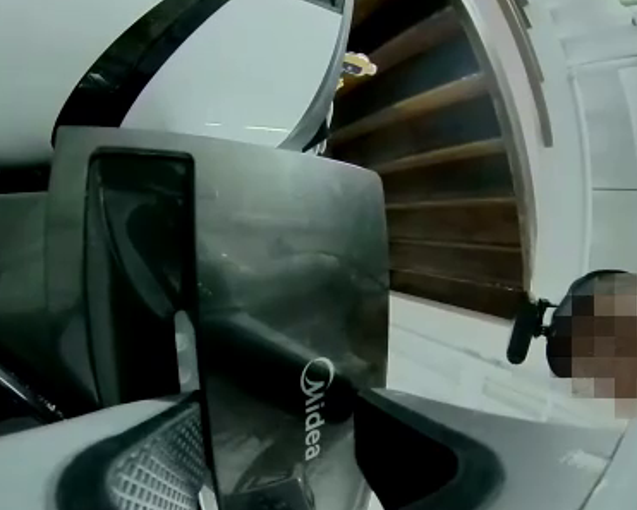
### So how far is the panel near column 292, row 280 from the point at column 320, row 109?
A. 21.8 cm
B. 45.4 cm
B. 45.4 cm

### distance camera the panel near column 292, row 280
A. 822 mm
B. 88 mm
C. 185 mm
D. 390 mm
B. 88 mm

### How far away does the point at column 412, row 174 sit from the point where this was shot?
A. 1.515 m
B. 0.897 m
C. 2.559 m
A. 1.515 m

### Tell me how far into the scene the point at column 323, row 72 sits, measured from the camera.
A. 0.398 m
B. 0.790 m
A. 0.398 m

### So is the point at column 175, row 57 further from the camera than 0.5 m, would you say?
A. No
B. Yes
A. No

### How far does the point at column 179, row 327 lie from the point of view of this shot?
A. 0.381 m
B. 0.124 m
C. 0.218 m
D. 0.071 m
D. 0.071 m

